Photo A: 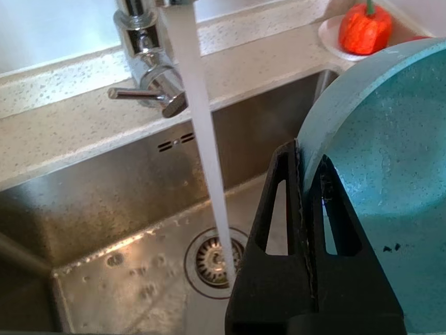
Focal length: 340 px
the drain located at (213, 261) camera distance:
56 centimetres.
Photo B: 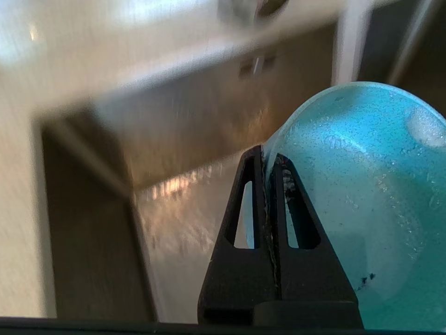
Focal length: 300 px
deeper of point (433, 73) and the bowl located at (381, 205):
Point (433, 73).
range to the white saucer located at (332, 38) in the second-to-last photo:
50 centimetres.
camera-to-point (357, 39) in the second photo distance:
41 centimetres.
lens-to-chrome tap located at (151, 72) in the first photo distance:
37 centimetres.
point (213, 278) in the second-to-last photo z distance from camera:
54 centimetres.
